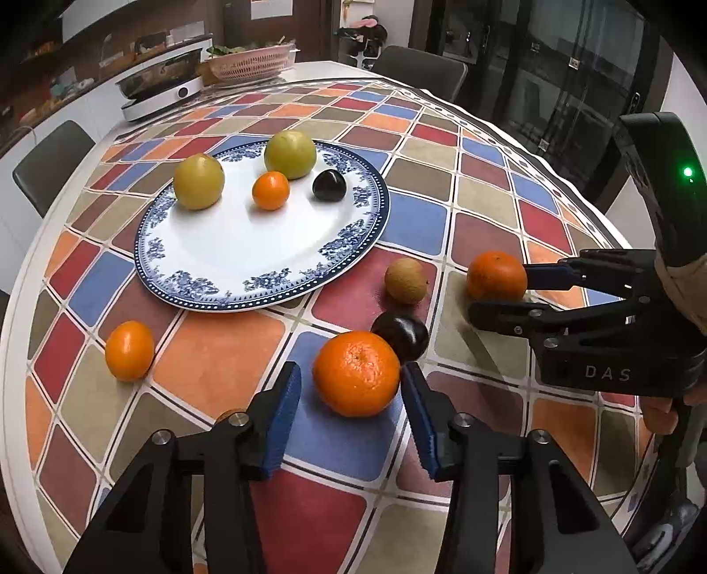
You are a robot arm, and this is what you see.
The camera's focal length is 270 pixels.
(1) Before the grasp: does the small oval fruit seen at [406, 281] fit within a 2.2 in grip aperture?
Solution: yes
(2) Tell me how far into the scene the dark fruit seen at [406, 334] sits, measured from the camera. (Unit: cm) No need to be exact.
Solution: 13 cm
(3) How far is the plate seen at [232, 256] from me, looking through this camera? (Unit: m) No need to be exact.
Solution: 0.18 m
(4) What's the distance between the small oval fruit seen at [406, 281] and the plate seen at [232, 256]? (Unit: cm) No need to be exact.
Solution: 12 cm
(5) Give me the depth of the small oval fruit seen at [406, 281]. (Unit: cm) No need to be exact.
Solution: 15 cm
